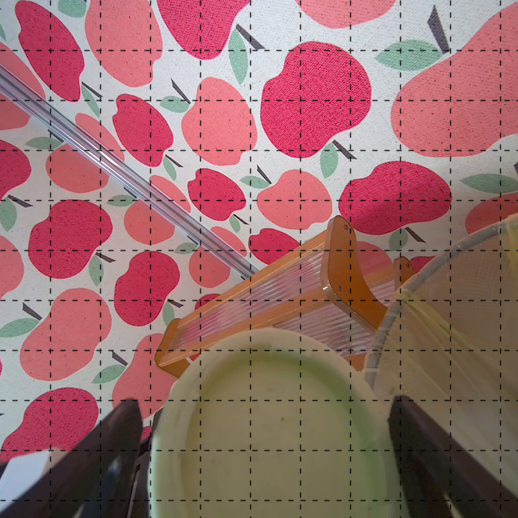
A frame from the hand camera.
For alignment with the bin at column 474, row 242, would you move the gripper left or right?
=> Right.
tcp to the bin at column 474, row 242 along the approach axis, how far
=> 5.8 in.
